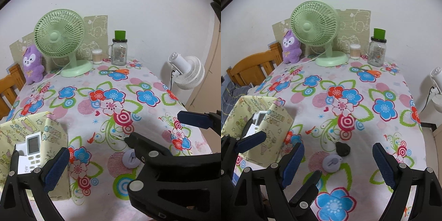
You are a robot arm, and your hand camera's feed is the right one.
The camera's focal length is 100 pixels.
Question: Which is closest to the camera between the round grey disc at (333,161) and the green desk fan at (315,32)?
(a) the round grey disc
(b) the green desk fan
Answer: (a)

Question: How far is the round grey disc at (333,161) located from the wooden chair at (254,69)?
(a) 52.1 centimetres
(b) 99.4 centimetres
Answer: (b)

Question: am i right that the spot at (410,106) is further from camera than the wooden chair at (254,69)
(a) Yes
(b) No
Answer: (b)

